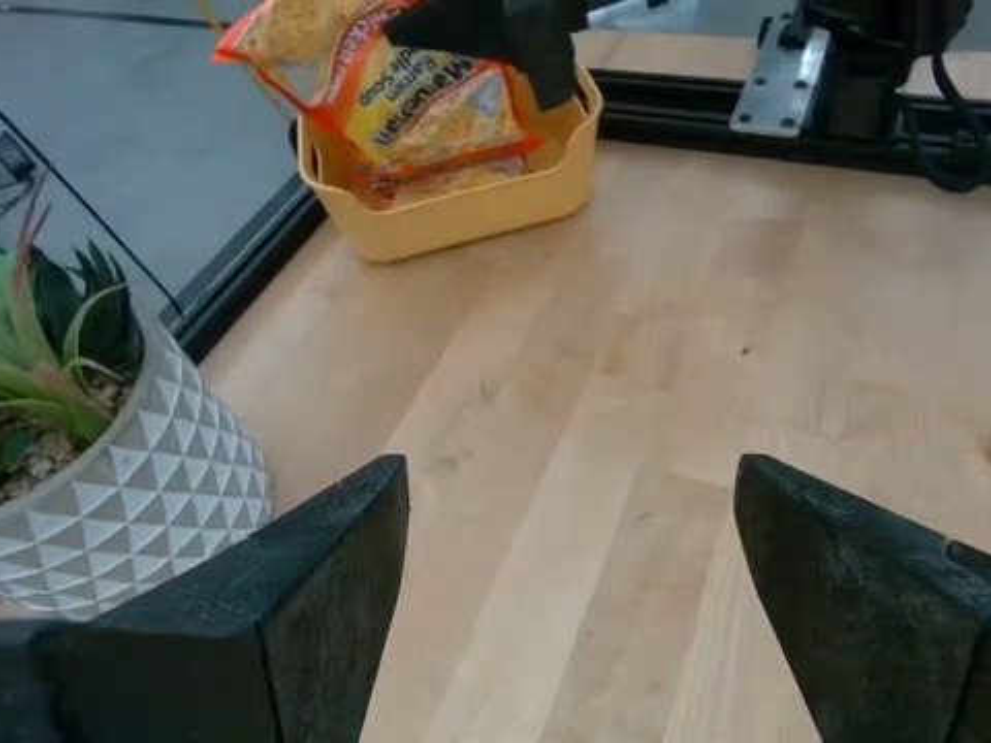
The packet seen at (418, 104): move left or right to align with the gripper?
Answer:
right
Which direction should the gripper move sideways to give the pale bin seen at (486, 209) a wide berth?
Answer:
right
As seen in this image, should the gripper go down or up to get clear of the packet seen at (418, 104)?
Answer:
down
